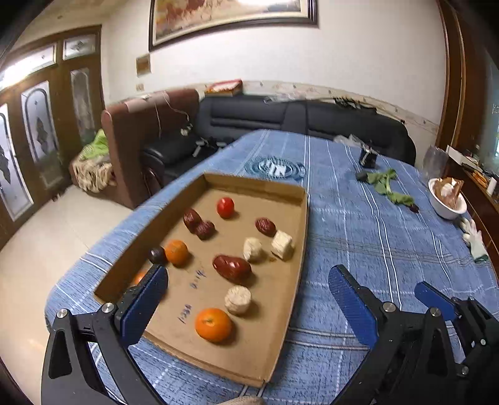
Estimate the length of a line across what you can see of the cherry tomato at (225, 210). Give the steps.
Physical span ≈ 3.4 cm
Edge pixels: (225, 197), (225, 218)
Span in pixels = 218 - 197 = 21 px
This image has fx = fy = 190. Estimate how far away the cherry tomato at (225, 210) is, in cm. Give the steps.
Distance = focal length × physical span / span in pixels = 190 × 3.4 / 21 = 30.8 cm
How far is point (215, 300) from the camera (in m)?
0.197
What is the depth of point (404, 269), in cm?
22.0
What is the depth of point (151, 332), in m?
0.157
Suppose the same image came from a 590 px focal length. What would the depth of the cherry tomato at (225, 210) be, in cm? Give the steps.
Distance = focal length × physical span / span in pixels = 590 × 3.4 / 21 = 95.5 cm
